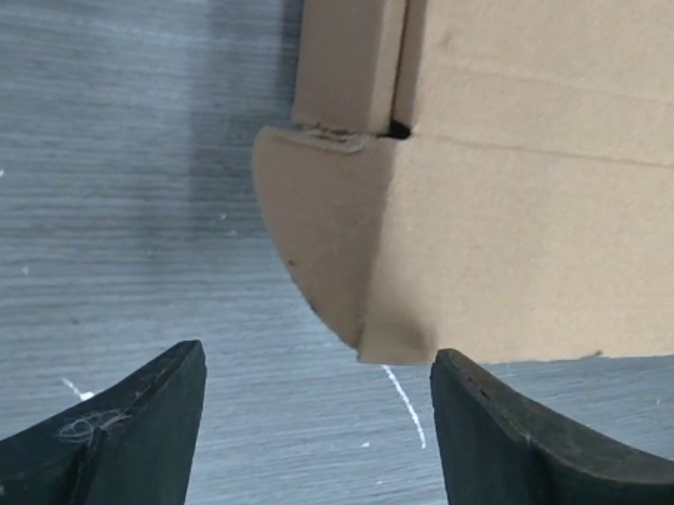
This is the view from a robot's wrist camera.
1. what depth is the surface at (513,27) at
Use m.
~0.141 m
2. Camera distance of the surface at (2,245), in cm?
~17.4 cm
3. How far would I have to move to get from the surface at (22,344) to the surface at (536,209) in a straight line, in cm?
~16.3 cm
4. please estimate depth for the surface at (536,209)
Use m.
~0.154 m
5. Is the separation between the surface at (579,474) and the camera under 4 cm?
no
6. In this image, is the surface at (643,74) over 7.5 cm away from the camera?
yes
